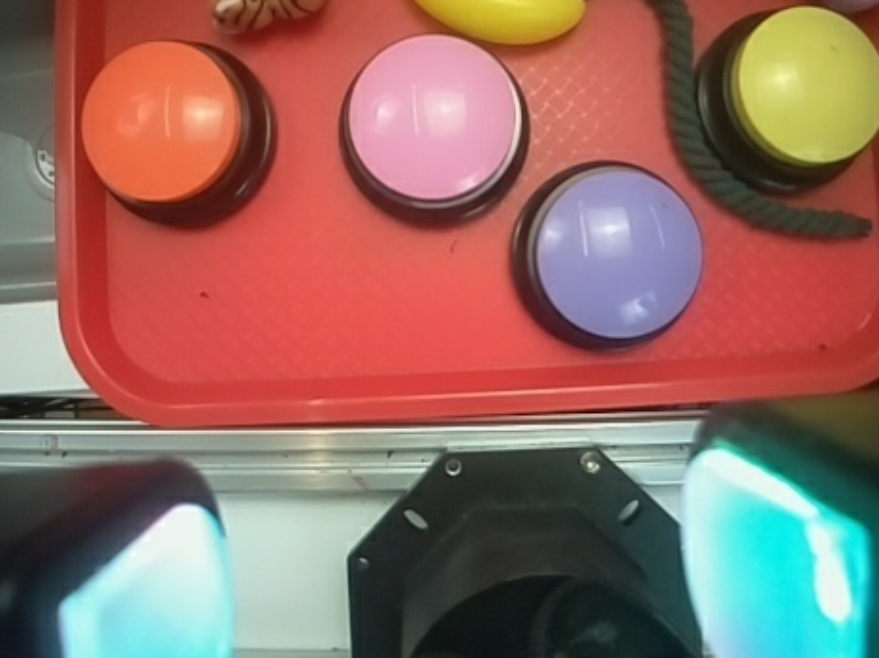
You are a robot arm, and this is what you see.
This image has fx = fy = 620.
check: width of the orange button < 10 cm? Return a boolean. True
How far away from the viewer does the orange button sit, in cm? Roughly 26.3 cm.
